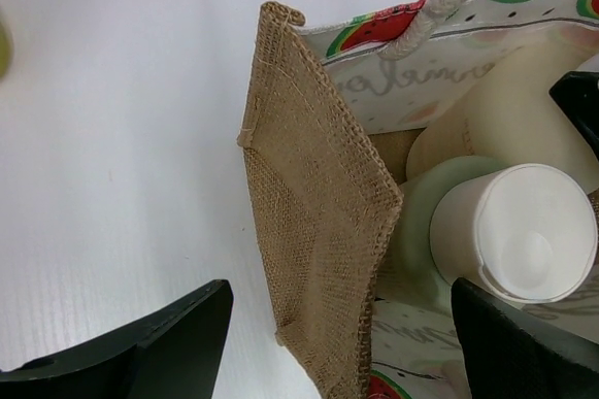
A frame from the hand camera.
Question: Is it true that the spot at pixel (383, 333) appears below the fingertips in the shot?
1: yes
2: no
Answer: 1: yes

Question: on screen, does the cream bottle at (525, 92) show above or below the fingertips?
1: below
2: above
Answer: 2: above

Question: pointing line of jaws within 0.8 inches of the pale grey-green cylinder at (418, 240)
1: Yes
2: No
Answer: 2: No

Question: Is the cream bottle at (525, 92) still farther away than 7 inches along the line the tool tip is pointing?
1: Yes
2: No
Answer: 2: No

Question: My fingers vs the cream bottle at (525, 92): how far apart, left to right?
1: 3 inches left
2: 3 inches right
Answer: 2: 3 inches right

